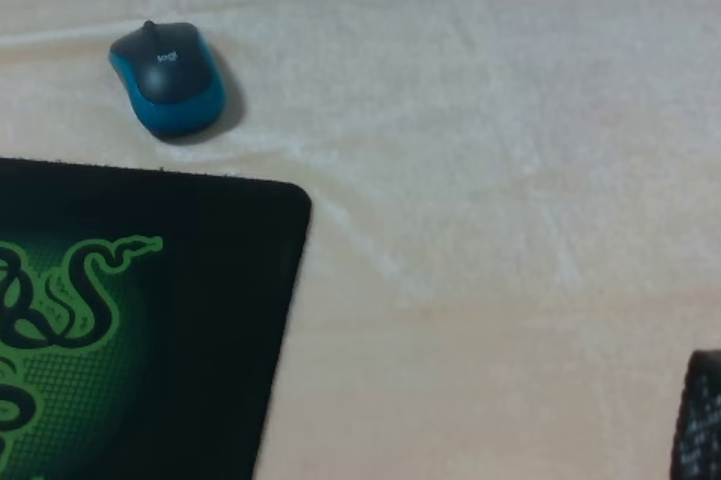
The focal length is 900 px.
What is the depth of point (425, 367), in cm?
41.9
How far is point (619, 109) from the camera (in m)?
0.521
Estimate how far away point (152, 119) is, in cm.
51.0
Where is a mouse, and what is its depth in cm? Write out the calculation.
Pixel: (164, 63)
Edge pixels: (130, 96), (213, 56)
Size in pixels = √((213 - 130)² + (96 - 56)²) = 92 px
True size ≈ 5.4 cm
Depth = focal length · true size / size in pixels = 900 · 5.4 / 92 = 52.8 cm
